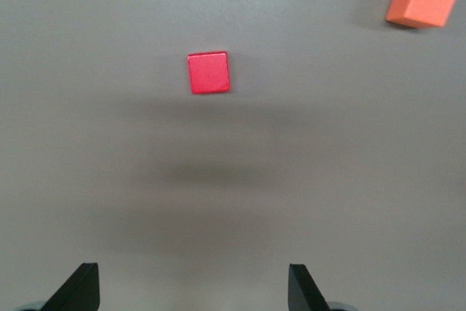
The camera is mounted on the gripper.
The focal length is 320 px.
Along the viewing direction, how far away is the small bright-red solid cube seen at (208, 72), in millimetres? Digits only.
406
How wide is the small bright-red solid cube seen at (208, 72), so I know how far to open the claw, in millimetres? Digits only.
51
